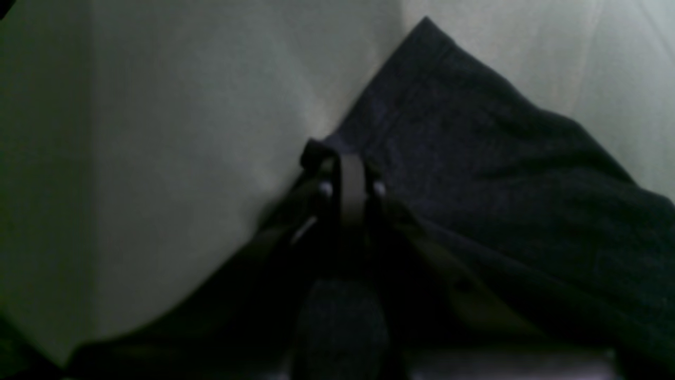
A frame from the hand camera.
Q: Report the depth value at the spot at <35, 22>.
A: 14.9 centimeters
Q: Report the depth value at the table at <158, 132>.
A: 15.2 centimeters
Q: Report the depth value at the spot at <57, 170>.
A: 14.0 centimeters
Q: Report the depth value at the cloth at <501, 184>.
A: 18.2 centimeters
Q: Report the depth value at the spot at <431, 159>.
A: 17.5 centimeters
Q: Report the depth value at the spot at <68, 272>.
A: 13.3 centimeters
